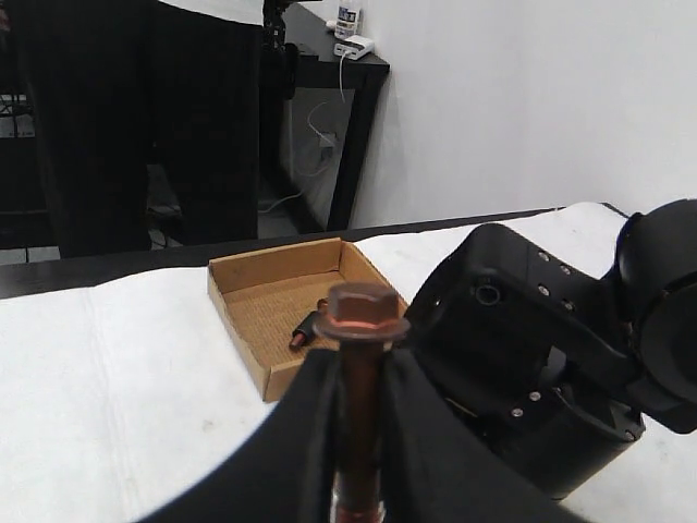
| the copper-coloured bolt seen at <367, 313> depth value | 10.6 cm. |
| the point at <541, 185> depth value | 103.2 cm. |
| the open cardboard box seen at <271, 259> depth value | 55.7 cm. |
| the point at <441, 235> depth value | 72.0 cm. |
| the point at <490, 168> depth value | 115.7 cm. |
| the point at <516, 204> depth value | 110.1 cm. |
